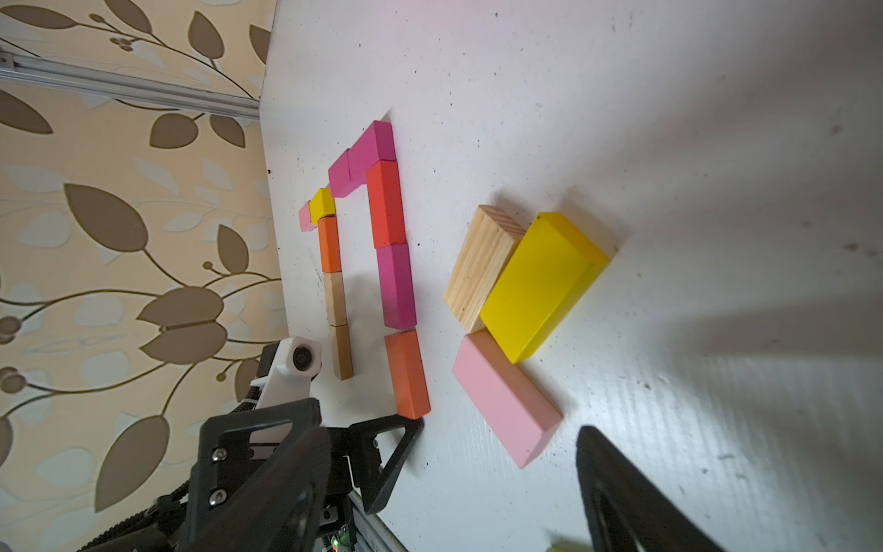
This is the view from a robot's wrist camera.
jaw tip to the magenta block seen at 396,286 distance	14 cm
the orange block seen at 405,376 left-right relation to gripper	left
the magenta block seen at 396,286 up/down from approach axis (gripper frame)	down by 2 cm
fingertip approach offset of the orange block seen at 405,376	11 cm
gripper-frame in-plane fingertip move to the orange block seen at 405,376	left by 3 cm / down by 8 cm
